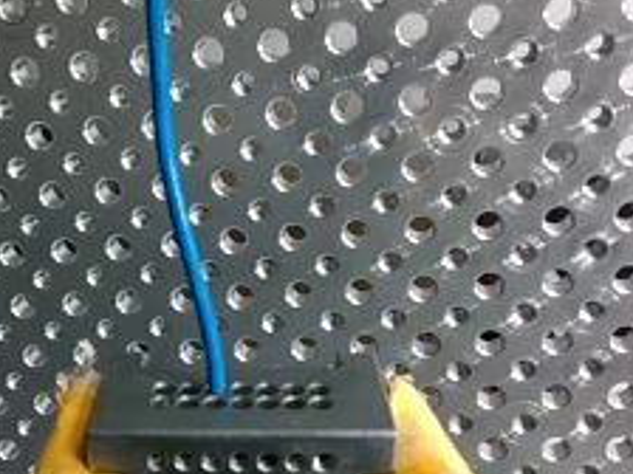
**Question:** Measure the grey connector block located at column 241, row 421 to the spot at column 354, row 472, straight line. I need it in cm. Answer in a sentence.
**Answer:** The distance of the grey connector block located at column 241, row 421 from the spot at column 354, row 472 is about 1.7 centimetres.

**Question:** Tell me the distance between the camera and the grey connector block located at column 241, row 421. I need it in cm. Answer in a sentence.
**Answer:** Looking through the camera, the grey connector block located at column 241, row 421 is about 11.2 centimetres away.

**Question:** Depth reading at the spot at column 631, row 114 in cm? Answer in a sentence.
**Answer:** The spot at column 631, row 114 has a depth from the camera of 25.5 centimetres.

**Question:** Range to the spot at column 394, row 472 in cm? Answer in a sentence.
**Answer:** The distance between the lens and the spot at column 394, row 472 is 11.4 centimetres.

